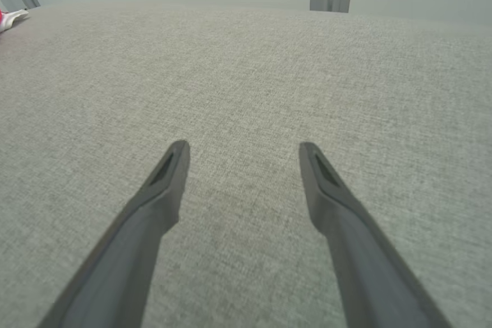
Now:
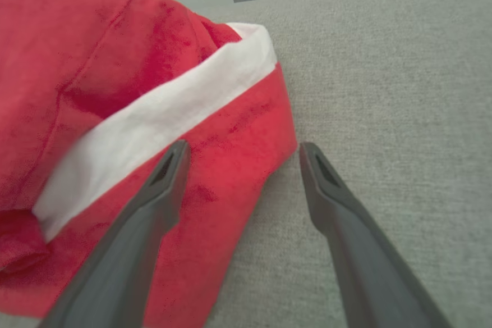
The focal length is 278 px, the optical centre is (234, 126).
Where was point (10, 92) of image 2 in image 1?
moved
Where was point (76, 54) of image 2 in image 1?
moved
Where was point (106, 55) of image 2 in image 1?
moved
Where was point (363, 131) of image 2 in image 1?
out of view
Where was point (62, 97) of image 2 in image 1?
moved
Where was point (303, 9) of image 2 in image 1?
[412, 32]
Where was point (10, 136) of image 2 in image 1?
moved
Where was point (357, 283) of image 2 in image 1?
on the gripper
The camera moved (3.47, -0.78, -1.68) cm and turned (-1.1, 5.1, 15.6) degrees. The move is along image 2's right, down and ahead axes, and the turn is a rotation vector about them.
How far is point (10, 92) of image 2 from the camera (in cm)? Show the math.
In image 1: it moved, so can't triangulate
Depth by eye ≈ 8.2 cm
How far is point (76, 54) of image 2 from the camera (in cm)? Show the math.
In image 1: it moved, so can't triangulate
Depth by eye ≈ 9.3 cm
